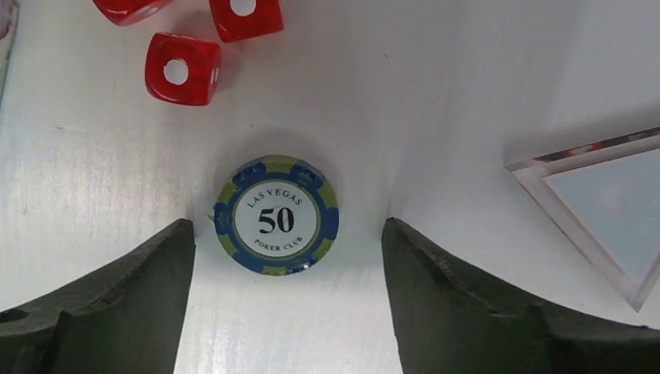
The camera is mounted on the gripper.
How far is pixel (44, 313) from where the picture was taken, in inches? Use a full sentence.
Pixel (44, 313) has a depth from the camera of 3 inches.

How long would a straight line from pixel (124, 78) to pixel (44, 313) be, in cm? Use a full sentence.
Pixel (44, 313) lies at a distance from pixel (124, 78) of about 8 centimetres.

